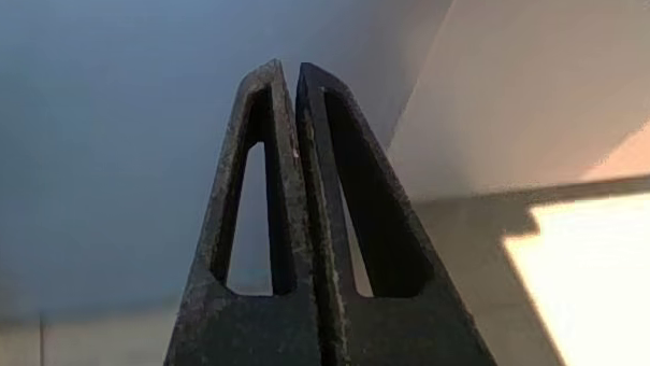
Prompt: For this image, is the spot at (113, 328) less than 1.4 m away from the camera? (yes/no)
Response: Yes.

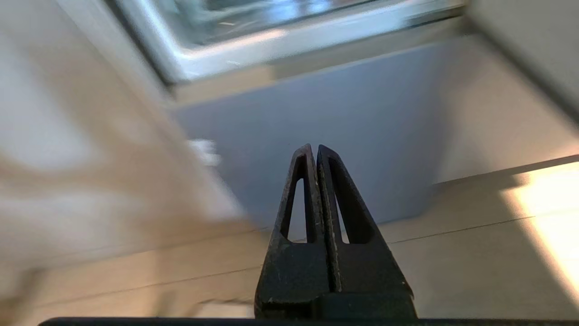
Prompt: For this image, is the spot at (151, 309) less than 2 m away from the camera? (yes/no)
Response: Yes.

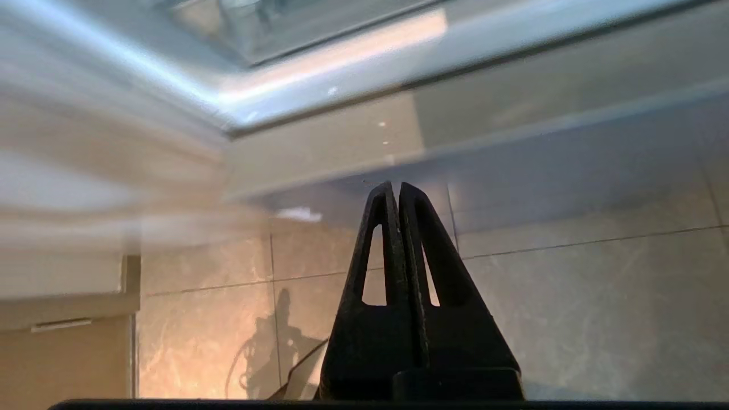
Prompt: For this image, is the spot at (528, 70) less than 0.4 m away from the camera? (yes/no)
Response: Yes.

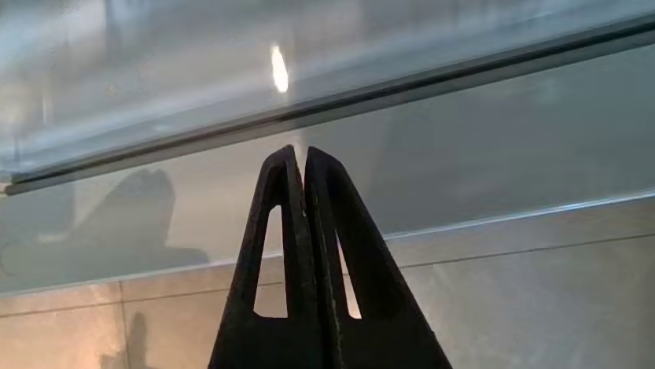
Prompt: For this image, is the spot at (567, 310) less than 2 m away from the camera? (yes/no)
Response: Yes.

